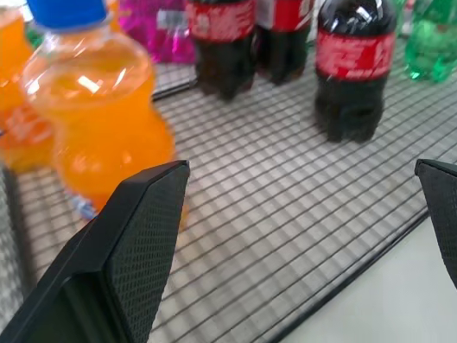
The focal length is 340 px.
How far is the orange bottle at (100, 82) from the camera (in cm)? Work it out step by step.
Real span ≈ 5.4 cm
Edges: (35, 108), (150, 63)
Span in pixels = √((150 − 35)² + (108 − 63)²) = 123 px
Depth = focal length × real span / span in pixels = 340 × 5.4 / 123 = 14.9 cm
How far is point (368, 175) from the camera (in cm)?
27.7
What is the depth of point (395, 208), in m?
0.25
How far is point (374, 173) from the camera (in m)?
0.28
